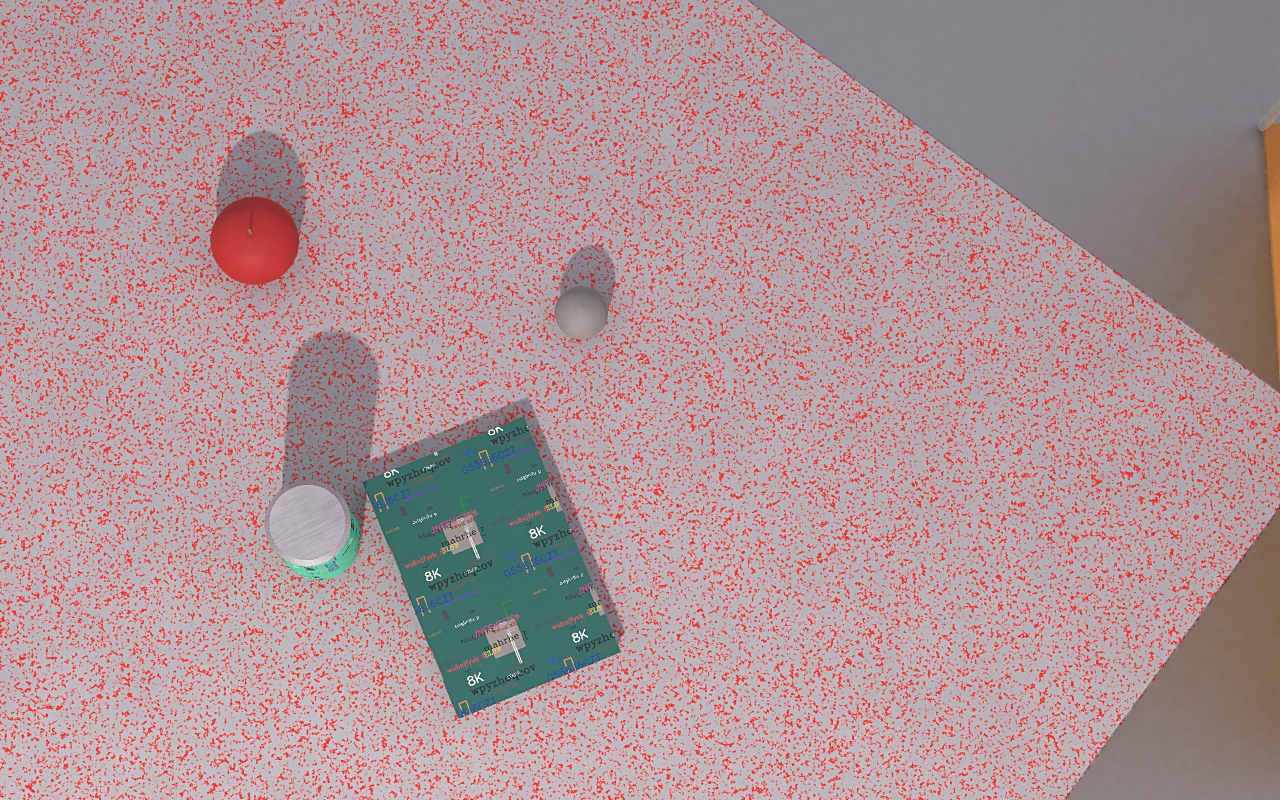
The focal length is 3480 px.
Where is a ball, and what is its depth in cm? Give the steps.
Position in the image: (581, 312)
Endpoints: (555, 312), (607, 312)
Size in the image = 607 - 555 = 52 px
Physical size ≈ 4.1 cm
Distance = focal length · physical size / size in the image = 3480 · 4.1 / 52 = 274.4 cm
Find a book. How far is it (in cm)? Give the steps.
Position in the image: (491, 567)
Endpoints: (443, 449), (539, 685)
Size in the image = √((539 - 443)² + (685 - 449)²) = 255 px
Physical size ≈ 20.3 cm
Distance = focal length · physical size / size in the image = 3480 · 20.3 / 255 = 277.0 cm
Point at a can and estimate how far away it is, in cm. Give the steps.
Position in the image: (313, 530)
Endpoints: (280, 557), (345, 503)
Size in the image = √((345 - 280)² + (557 - 503)²) = 85 px
Physical size ≈ 6.4 cm
Distance = focal length · physical size / size in the image = 3480 · 6.4 / 85 = 262.0 cm
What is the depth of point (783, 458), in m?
2.787
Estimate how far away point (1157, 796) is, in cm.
368.6
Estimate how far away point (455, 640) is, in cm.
274.7
